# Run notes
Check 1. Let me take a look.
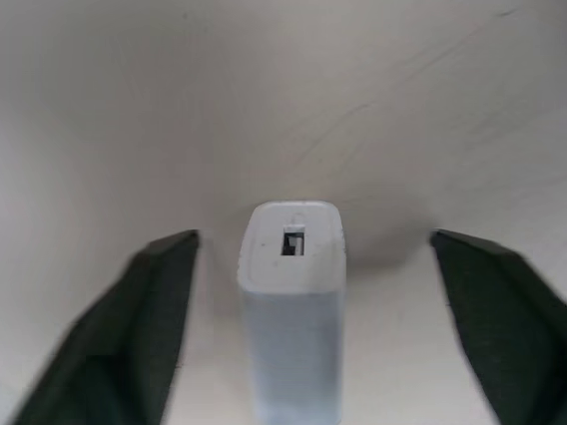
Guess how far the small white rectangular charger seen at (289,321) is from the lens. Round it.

3 inches

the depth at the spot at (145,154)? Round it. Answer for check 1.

4 inches

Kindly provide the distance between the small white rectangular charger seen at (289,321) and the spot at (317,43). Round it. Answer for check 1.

2 inches

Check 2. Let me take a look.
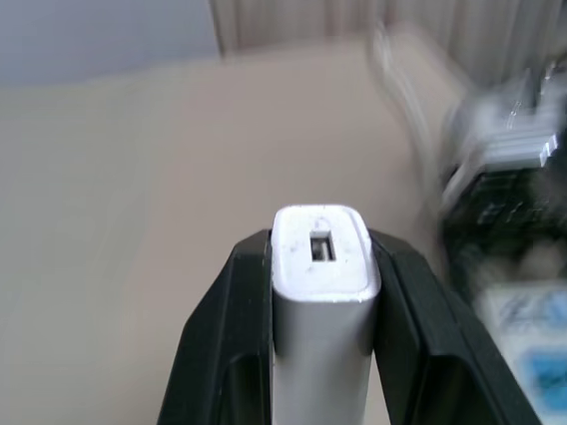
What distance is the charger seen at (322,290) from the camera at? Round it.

3 inches

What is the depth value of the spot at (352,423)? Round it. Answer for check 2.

4 inches

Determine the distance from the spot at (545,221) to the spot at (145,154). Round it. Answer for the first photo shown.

4 inches

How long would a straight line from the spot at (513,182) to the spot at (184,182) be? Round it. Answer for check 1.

3 inches

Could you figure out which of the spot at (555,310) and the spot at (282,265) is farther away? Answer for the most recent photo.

the spot at (555,310)

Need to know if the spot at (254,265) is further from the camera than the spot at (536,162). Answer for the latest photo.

no

